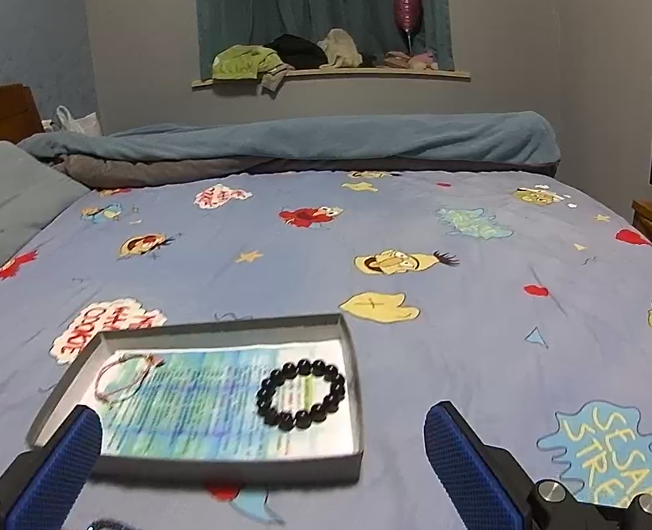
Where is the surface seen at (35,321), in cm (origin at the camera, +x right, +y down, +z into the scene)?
(-44.1, 8.1, 49.6)

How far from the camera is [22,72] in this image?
1388 mm

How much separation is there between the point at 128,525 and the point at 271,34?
9.584 ft

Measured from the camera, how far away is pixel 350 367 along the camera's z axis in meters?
0.373

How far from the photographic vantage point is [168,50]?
2041 millimetres

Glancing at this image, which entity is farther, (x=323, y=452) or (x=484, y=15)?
(x=484, y=15)

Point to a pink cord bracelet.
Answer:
(125, 378)

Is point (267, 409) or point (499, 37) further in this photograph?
point (499, 37)

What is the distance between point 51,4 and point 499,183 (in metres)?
2.365

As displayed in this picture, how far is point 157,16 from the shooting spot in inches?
76.31

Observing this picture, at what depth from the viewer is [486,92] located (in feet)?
7.020

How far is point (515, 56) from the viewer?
200.6cm

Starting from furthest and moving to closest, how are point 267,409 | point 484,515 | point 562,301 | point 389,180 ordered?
point 389,180
point 562,301
point 267,409
point 484,515

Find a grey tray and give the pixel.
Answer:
[224,465]

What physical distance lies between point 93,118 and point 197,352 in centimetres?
197.4

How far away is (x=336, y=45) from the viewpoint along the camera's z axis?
2.302 metres

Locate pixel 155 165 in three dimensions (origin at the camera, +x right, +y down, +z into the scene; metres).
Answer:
(-0.535, -0.330, 1.183)

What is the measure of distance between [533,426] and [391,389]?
5.63 inches

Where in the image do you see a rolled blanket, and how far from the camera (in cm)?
[297,141], 119.4 cm

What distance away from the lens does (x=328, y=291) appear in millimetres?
550

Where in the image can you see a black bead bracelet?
[302,396]
